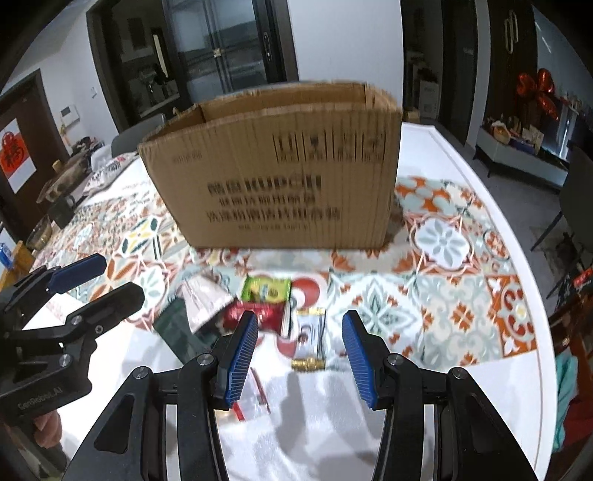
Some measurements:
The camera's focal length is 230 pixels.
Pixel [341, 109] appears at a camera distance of 12.8 cm.
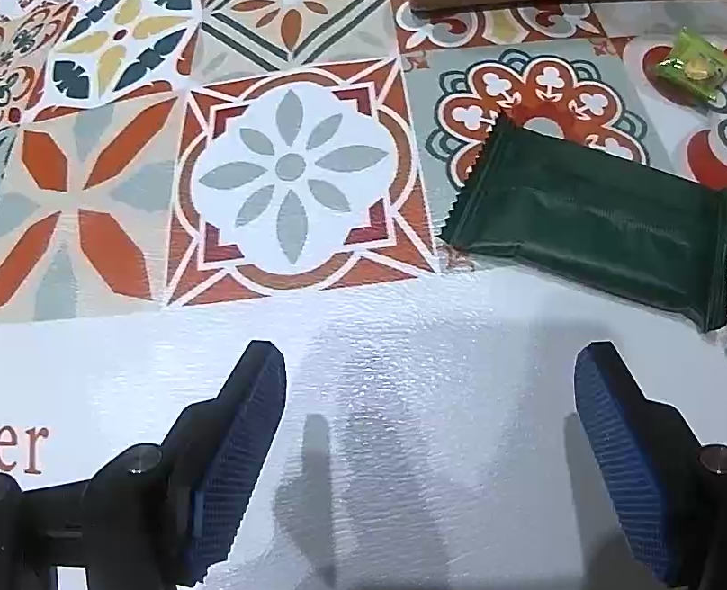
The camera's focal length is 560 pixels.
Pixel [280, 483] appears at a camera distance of 15.2 cm.
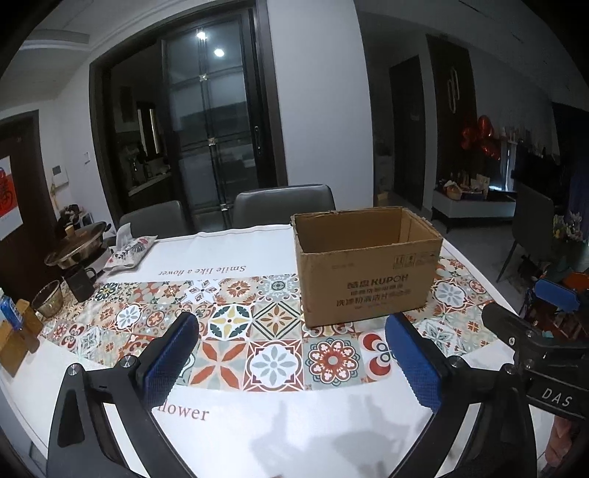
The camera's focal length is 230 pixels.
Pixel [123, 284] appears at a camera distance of 54.9 cm.
